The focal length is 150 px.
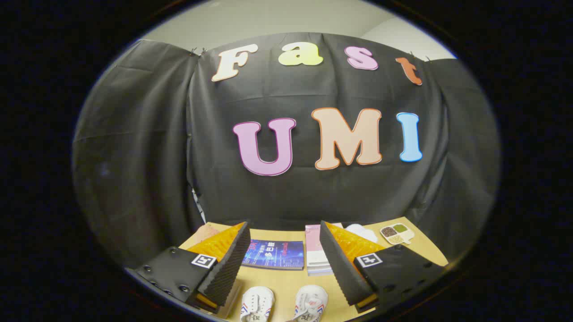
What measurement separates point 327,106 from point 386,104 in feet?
1.143

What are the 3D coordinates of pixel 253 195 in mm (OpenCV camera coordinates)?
(-190, 170, 737)

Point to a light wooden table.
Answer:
[287,279]

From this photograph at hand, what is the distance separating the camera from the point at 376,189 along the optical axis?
65.1 centimetres

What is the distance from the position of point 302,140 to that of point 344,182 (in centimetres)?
30.3

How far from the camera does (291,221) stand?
29.39 inches

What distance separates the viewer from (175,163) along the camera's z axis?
2.015ft

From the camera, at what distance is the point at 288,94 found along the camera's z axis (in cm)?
62.9

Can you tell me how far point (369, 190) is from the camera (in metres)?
0.656

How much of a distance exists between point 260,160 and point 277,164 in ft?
0.282

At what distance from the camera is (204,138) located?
2.291ft

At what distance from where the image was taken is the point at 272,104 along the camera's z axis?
644mm

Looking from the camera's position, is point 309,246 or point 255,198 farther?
point 255,198

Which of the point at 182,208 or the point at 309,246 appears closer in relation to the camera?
the point at 309,246

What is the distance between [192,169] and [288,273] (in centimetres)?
77.0

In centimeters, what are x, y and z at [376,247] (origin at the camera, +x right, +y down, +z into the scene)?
(6.5, 6.9, 8.0)

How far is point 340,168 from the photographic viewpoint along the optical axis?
66.0cm

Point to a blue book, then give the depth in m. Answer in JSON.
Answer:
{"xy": [274, 255], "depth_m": 0.430}

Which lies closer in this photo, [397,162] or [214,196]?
[397,162]

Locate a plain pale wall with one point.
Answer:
[269, 20]
